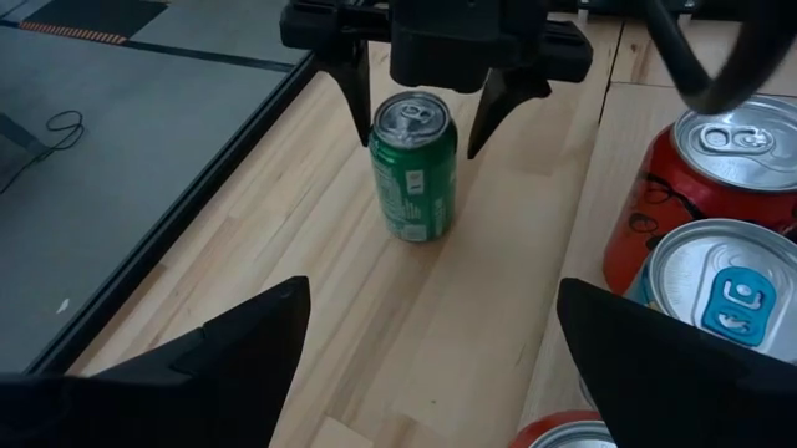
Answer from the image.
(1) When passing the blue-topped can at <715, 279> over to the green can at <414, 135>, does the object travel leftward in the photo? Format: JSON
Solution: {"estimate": "yes"}
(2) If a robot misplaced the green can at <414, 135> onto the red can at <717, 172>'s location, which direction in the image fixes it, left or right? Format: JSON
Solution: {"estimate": "left"}
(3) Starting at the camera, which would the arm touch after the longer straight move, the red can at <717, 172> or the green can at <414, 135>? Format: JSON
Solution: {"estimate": "the green can"}
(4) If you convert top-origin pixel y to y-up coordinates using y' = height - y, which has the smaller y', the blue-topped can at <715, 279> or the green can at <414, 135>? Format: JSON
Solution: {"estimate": "the blue-topped can"}
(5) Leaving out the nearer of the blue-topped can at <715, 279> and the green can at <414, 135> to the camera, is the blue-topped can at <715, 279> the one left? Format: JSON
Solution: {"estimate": "no"}
